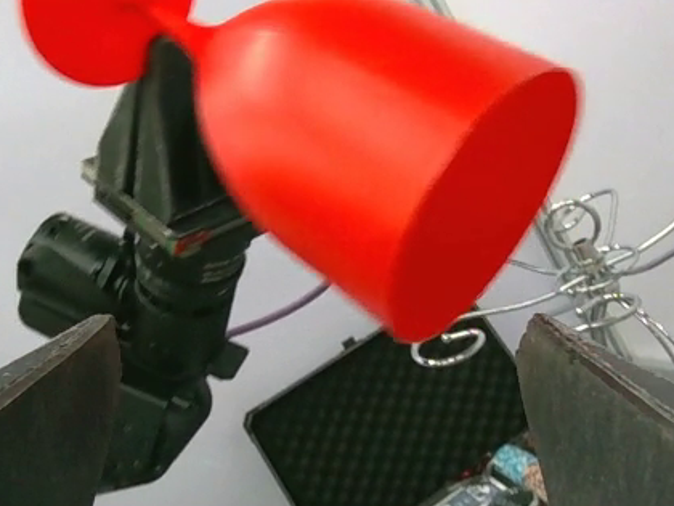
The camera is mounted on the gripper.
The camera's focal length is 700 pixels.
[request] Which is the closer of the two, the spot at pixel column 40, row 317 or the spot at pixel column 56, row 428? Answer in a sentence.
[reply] It's the spot at pixel column 56, row 428.
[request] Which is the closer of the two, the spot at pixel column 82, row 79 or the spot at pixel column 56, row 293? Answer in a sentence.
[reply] It's the spot at pixel column 82, row 79.
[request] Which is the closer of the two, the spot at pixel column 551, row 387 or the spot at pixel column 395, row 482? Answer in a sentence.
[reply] It's the spot at pixel column 551, row 387.
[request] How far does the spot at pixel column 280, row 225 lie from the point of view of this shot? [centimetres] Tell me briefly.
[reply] Somewhere near 17.0 cm.
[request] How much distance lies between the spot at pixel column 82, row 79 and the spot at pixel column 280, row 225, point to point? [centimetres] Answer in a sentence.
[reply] It's about 13.9 cm.
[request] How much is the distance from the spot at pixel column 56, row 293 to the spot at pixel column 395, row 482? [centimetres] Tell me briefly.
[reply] Approximately 55.9 cm.
